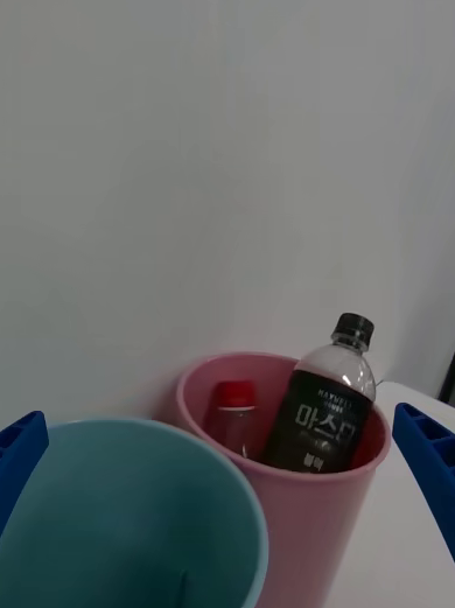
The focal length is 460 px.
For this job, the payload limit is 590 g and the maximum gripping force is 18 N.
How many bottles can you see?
I can see two bottles.
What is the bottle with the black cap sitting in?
The black-capped bottle is sitting in the pink bin.
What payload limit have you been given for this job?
My payload limit for this job is 590 g.
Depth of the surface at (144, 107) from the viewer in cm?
About 27.4 centimetres from the camera.
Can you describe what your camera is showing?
I see a teal container in front of a pink bin that holds a black-capped bottle with a dark label and a red-capped bottle, with a plain pale wall behind them and blue gripper fingertips at the left and right edges.
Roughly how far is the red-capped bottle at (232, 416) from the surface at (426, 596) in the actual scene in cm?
Roughly 29.2 centimetres in a straight line.
